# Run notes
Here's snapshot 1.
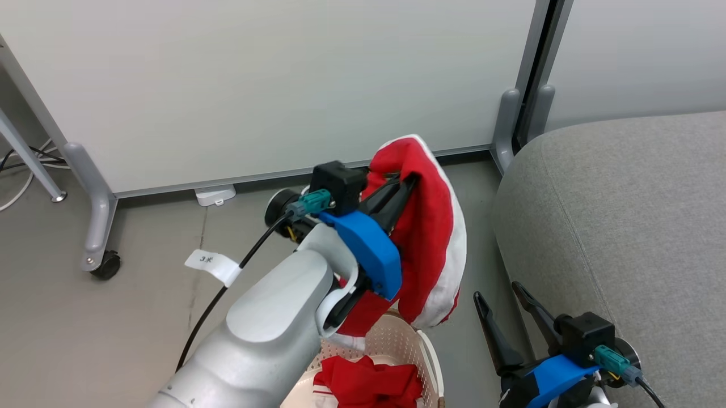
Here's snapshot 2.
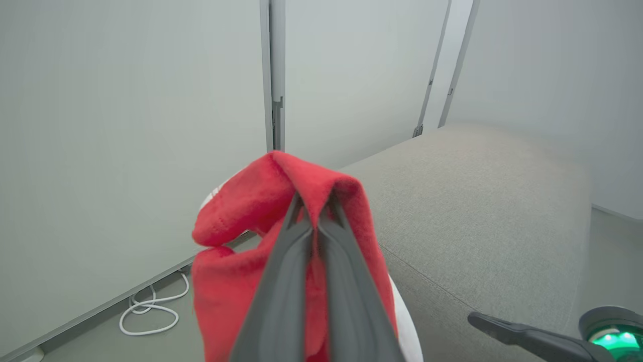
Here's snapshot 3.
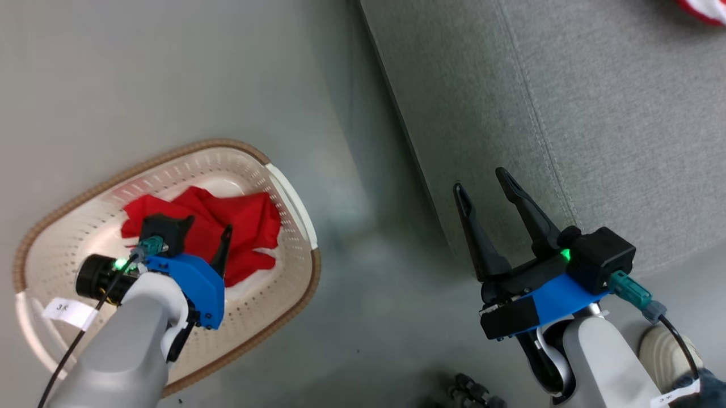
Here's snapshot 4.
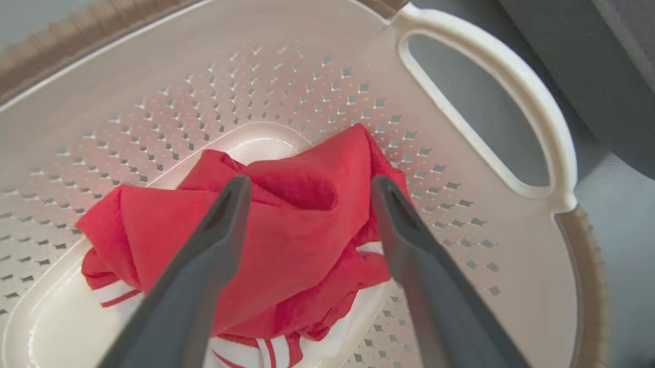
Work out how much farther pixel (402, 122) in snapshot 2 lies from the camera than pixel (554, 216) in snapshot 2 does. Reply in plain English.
The gap is 87.3 centimetres.
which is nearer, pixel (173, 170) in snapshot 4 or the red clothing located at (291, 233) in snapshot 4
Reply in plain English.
The red clothing located at (291, 233) in snapshot 4 is in front.
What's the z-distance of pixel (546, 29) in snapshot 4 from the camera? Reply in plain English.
27.6 centimetres from the camera.
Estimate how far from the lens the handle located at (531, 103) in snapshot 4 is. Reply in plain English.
Roughly 12.3 centimetres from the viewpoint.
